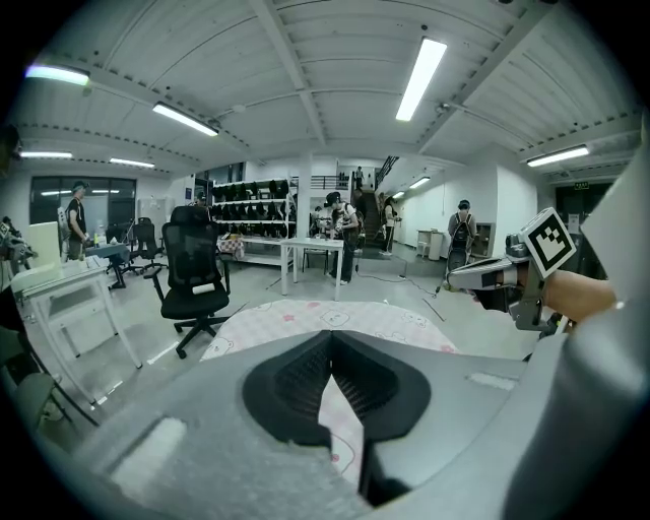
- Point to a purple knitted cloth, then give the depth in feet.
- not in frame
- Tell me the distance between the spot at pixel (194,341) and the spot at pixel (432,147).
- approx. 15.4 feet
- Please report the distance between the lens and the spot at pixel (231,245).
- approx. 8.6 feet
